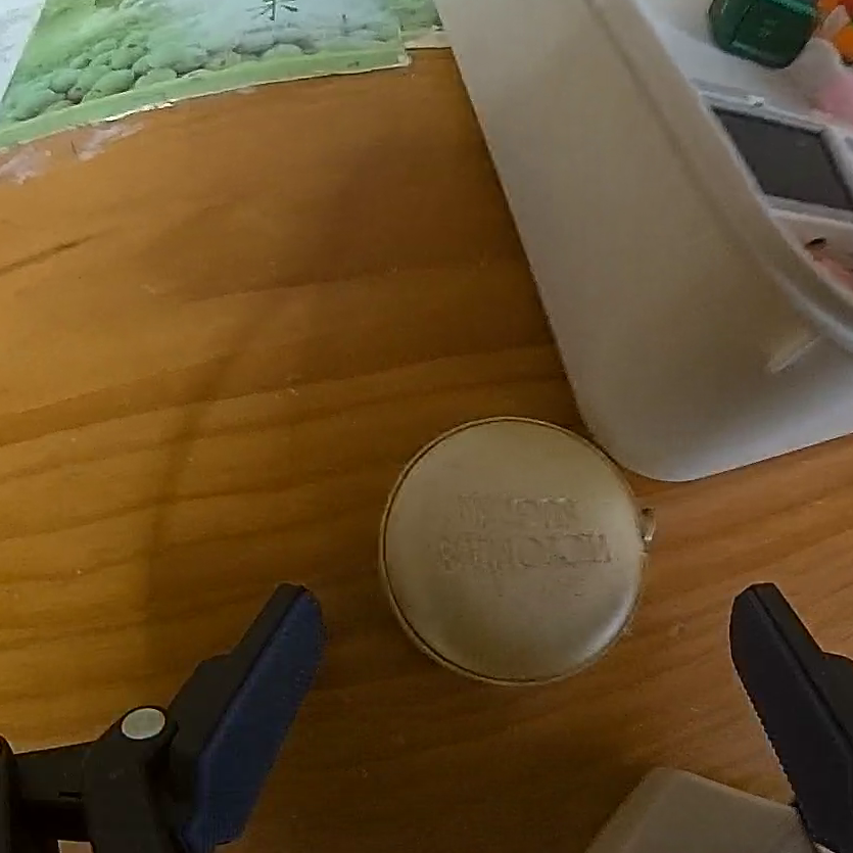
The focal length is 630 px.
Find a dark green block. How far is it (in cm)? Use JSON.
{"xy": [760, 15], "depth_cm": 19.8}
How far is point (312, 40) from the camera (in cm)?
17.8
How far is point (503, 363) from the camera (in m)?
0.150
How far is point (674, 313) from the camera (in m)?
0.089
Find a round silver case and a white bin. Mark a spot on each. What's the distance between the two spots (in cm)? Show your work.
Round silver case: at (512, 552), depth ≈ 11.7 cm
White bin: at (622, 204), depth ≈ 9.5 cm
Difference across the image ≈ 6.2 cm
Depth difference = 11.7 - 9.5 = 2.2 cm
Straight-line distance = √(difference across the image² + depth difference²) = √(6.2² + 2.2²) = 6.6 cm
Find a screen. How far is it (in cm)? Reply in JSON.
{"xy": [801, 163], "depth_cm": 16.4}
